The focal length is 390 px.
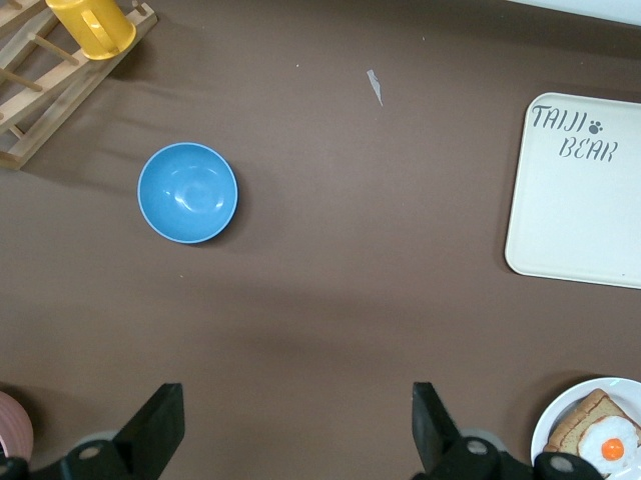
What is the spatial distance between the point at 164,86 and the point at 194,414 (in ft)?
1.605

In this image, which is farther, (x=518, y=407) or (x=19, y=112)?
(x=518, y=407)

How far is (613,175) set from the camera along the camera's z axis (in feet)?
1.845

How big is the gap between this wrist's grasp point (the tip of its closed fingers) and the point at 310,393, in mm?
449

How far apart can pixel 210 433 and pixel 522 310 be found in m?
0.505

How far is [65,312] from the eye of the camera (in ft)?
1.895

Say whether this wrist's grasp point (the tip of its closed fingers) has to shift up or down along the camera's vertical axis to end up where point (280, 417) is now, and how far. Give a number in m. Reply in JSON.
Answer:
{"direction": "down", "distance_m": 0.200}

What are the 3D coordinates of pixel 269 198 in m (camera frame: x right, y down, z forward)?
(-0.078, -0.067, 0.566)

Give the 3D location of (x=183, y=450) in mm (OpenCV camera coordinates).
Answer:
(-214, 316, 589)

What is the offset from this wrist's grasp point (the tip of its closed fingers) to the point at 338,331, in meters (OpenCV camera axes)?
(0.032, 0.067, 0.413)

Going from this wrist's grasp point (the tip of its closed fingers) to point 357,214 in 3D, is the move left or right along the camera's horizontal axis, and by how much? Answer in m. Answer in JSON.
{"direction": "right", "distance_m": 0.059}

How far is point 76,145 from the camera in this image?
562 millimetres

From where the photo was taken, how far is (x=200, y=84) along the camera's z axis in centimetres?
55.7

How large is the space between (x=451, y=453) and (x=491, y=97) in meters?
0.568

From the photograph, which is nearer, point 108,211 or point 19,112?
point 19,112

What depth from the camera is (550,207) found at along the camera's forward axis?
566 millimetres

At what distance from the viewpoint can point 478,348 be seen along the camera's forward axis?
578 mm

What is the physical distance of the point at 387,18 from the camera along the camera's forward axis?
0.551 meters

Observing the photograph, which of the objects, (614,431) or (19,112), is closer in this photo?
(19,112)

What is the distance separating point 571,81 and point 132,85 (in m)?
0.634

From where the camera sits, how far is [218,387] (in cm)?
58.3

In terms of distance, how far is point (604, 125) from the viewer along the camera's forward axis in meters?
0.557

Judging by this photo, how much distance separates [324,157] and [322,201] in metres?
0.064

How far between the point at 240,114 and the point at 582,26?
50.6 cm

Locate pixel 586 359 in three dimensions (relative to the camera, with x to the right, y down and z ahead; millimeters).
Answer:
(395, 173, 578)
